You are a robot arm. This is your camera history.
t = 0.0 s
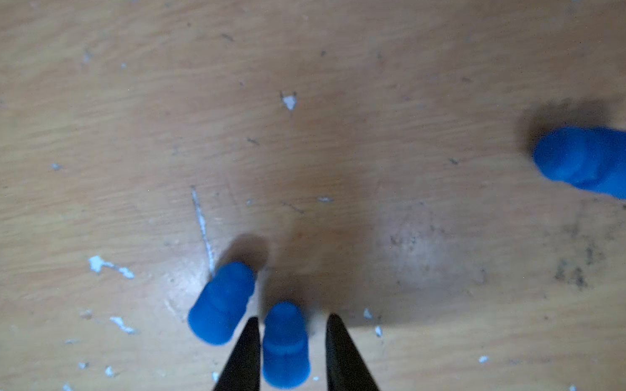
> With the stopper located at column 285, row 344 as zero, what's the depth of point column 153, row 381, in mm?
25 mm more distance.
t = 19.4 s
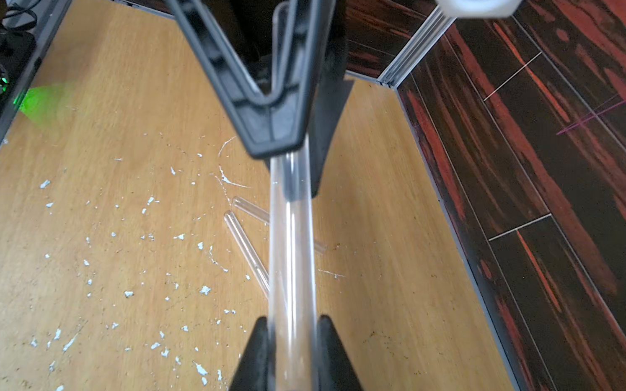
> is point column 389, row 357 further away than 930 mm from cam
No
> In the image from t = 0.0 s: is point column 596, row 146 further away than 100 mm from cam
No
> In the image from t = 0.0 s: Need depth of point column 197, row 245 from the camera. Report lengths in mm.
91 mm, roughly.
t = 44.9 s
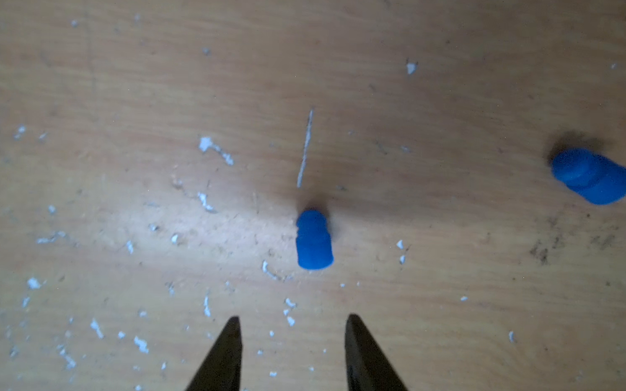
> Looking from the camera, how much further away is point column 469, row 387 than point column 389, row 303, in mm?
24 mm more distance.
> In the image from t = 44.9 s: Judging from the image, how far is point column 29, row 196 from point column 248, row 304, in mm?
109 mm or so.
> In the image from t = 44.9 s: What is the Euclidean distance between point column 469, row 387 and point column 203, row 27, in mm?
Estimated: 209 mm.
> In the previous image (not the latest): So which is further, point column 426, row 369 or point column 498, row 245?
That's point column 498, row 245.
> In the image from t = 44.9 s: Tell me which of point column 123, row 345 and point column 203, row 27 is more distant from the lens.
Point column 123, row 345, I'd say.
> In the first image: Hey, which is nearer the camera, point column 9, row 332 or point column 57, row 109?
Point column 57, row 109 sits closer.
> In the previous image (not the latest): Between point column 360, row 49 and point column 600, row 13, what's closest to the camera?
Point column 600, row 13 is closer to the camera.
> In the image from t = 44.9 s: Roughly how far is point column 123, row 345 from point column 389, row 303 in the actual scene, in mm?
Best guess: 140 mm.
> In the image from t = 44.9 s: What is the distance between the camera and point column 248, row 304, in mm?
It's about 141 mm away.
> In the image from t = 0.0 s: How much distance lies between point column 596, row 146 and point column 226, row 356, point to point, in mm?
My estimate is 124 mm.
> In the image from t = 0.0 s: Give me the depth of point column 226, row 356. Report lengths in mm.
Point column 226, row 356 sits about 106 mm away.
